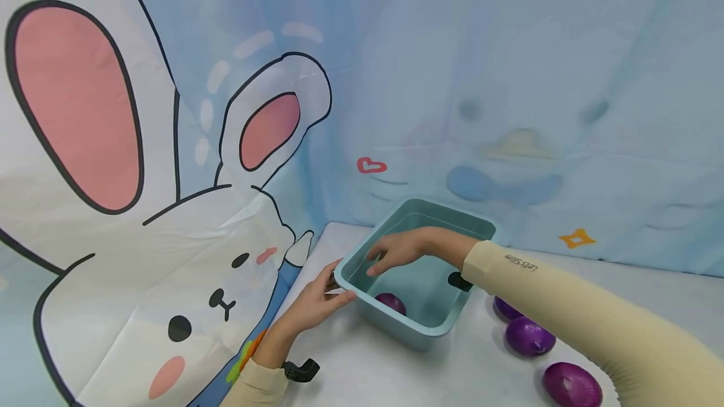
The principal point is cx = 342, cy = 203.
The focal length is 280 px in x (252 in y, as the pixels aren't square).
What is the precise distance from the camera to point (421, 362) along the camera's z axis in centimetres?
55.1

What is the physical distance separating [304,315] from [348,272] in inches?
5.31

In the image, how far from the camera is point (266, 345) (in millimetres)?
459

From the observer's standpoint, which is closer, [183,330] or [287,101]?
[183,330]

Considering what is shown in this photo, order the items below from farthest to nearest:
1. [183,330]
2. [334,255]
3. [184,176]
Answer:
[334,255]
[183,330]
[184,176]

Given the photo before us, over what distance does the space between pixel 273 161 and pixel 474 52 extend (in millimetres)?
393

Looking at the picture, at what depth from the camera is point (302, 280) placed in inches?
29.23

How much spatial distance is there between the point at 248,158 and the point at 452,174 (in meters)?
0.43

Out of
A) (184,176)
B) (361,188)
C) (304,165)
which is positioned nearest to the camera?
(184,176)

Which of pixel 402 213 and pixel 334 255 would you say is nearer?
pixel 402 213

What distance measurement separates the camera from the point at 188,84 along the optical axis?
365mm

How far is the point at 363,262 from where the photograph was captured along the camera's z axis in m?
0.60

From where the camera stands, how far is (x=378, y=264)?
0.49 metres

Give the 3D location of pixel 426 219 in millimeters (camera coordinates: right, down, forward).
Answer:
(206, 43, 681)

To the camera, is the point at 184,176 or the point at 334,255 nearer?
the point at 184,176

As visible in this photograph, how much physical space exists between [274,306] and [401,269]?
0.33 metres

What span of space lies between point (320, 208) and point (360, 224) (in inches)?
6.80

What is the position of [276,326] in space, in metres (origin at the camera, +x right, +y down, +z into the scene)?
(-0.111, 0.230, 0.468)

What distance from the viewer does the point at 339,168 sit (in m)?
0.69

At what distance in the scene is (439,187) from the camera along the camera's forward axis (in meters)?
0.65

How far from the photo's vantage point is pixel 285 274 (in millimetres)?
697

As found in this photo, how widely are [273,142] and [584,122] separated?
522 millimetres

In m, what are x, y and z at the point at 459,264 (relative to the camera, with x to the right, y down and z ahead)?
(0.169, 0.098, 0.403)
